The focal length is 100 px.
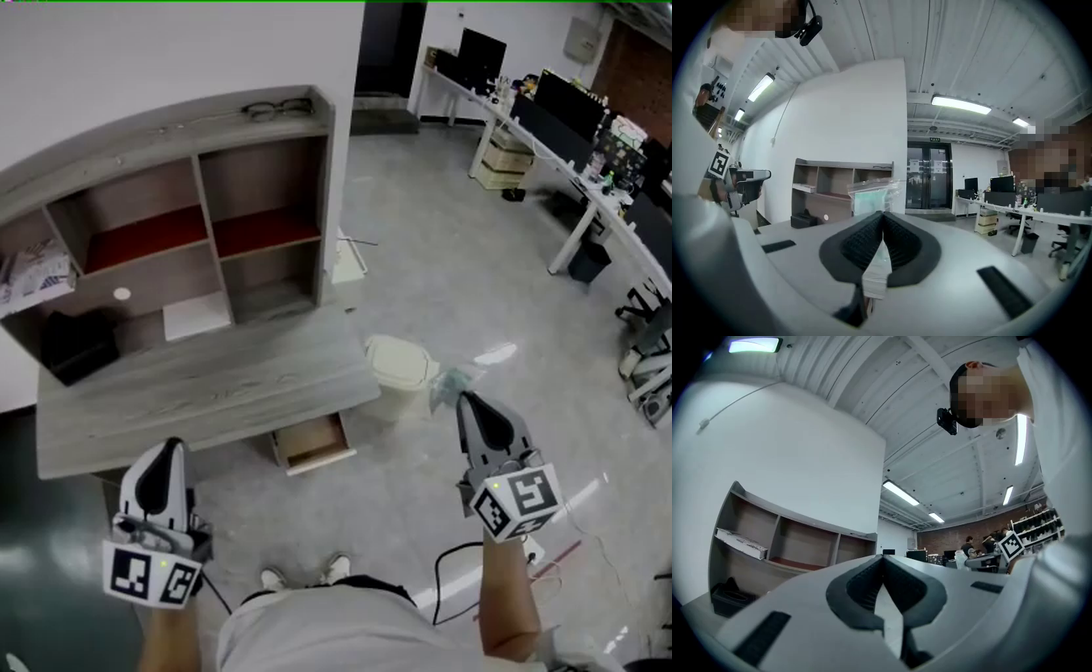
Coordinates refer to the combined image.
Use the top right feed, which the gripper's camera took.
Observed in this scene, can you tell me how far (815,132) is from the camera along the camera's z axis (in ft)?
2.96

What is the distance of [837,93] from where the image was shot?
3.220 ft

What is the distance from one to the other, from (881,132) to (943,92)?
6.044ft

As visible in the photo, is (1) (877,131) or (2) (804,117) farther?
(2) (804,117)

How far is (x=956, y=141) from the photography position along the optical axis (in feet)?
10.82

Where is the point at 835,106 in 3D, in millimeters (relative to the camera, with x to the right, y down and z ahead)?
(-539, -652, 936)

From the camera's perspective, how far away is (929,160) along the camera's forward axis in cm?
346.0

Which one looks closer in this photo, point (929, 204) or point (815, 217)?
point (815, 217)

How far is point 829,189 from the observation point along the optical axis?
0.78 meters

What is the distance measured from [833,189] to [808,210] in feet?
1.21

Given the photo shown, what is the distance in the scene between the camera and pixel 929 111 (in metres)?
2.17

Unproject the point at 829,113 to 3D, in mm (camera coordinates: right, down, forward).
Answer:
(-594, -562, 925)

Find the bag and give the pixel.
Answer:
[870,195]

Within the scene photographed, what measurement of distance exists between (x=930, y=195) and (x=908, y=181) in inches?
36.76

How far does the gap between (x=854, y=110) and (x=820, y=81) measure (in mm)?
1080

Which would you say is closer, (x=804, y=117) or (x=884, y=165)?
(x=884, y=165)

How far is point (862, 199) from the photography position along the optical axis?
0.12 meters

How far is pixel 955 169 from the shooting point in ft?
10.65
